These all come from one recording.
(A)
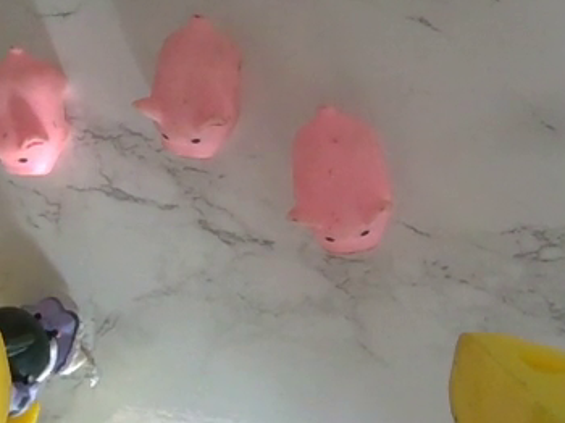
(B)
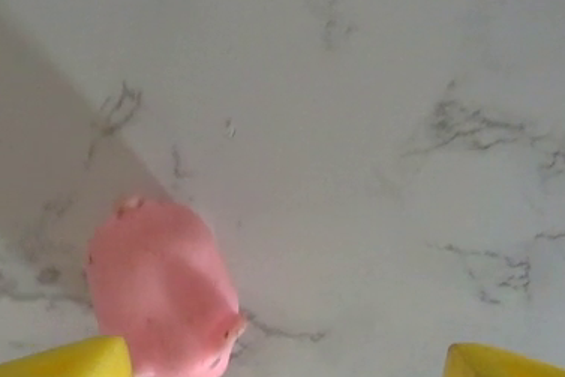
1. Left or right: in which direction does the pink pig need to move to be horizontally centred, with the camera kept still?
right
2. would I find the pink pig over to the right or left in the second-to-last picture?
left
